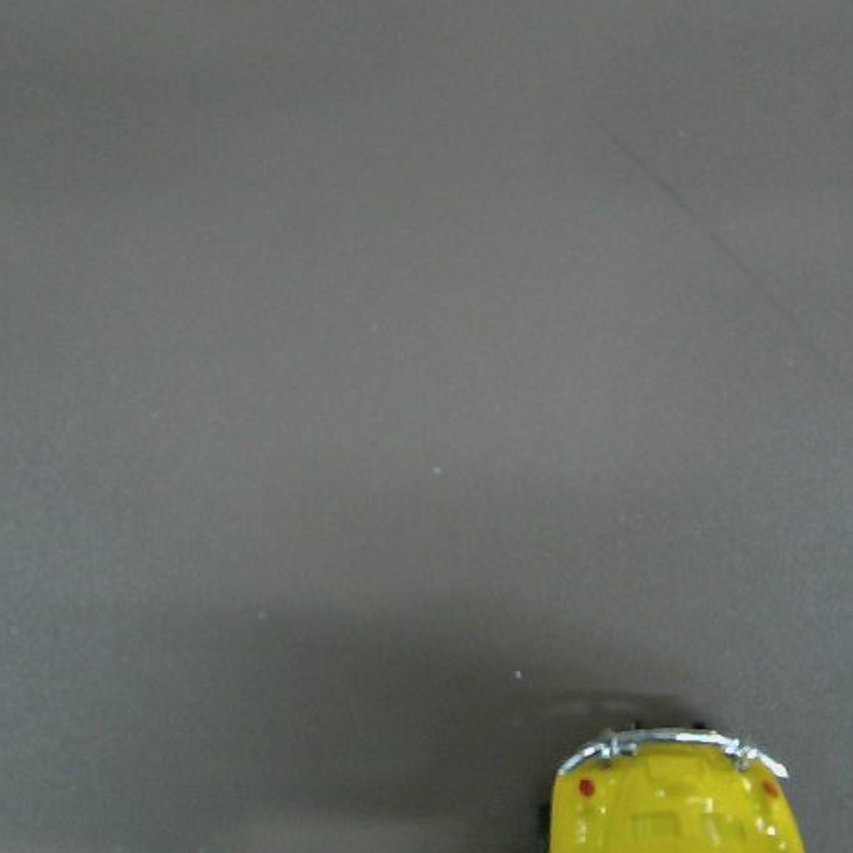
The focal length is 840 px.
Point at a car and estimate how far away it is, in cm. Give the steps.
Pixel: (659, 799)
Edges: (551, 800), (786, 800)
Size in the image = 786 − 551 = 235 px
Physical size ≈ 4.5 cm
Distance = focal length × physical size / size in the image = 840 × 4.5 / 235 = 16.1 cm
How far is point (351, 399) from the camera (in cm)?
17.0
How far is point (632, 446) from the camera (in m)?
0.172
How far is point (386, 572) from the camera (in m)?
0.171
